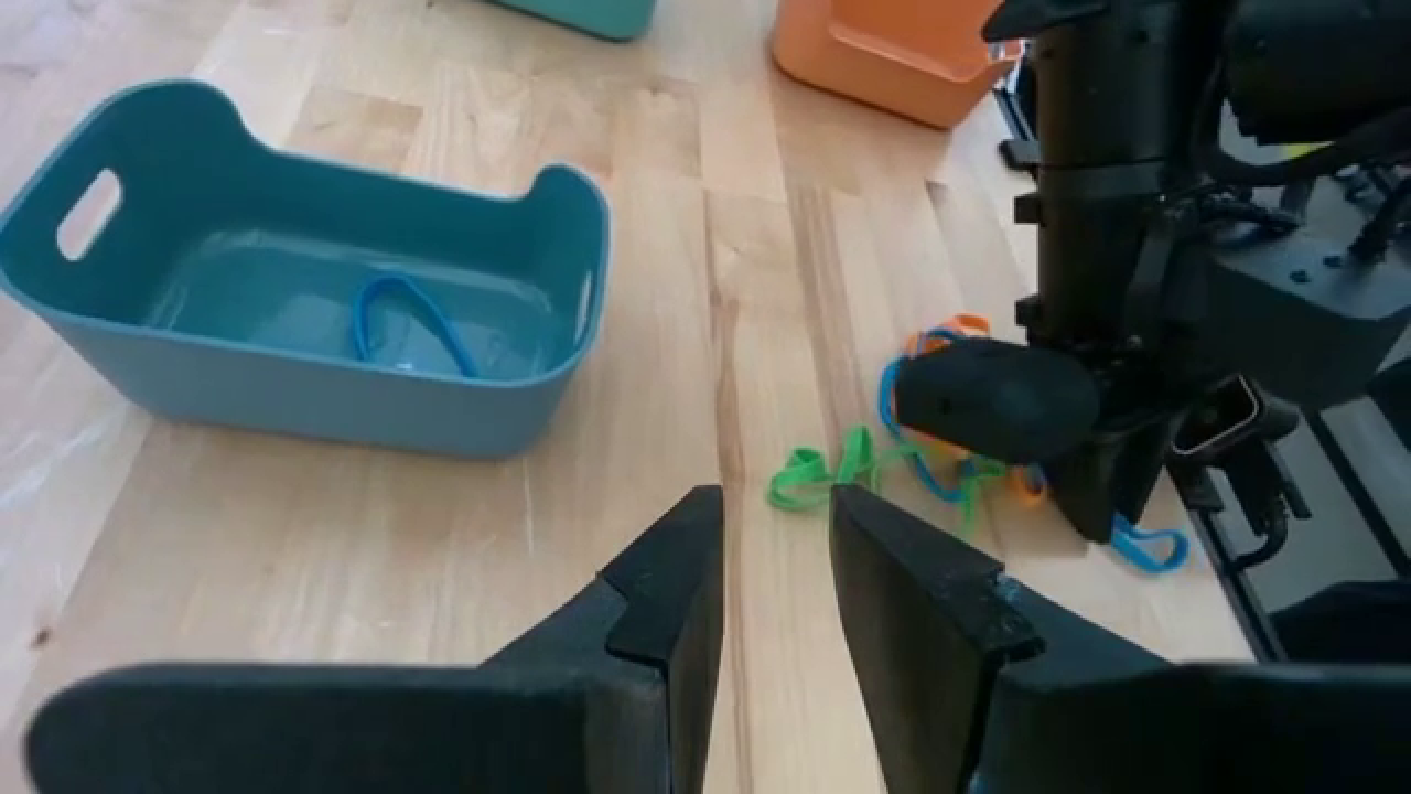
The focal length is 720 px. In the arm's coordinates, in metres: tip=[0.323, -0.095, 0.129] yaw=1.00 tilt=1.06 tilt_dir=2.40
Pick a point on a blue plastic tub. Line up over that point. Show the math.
Blue plastic tub: pixel (203, 307)
Spot straight below the gripper: (610, 743)
Offset right in the picture ≈ -0.157 m
Offset up in the picture ≈ 0.126 m
Picture right, in the arm's axes = (cos(yaw), sin(yaw)) = (cos(1.00), sin(1.00)) = (0.540, 0.841)
Picture up, in the arm's axes = (-sin(yaw), cos(yaw)) = (-0.841, 0.540)
Move = offset right * picture right + offset up * picture up = -0.157 * (0.540, 0.841) + 0.126 * (-0.841, 0.540) = (-0.191, -0.064) m
New position = tip + move = (0.323, -0.095) + (-0.191, -0.064) = (0.132, -0.159) m
Distance to move = sqrt((-0.191)^2 + (-0.064)^2) = 0.201 m
Lined up to begin with (within 0.02 m)? 0.201 >= 0.02, so no
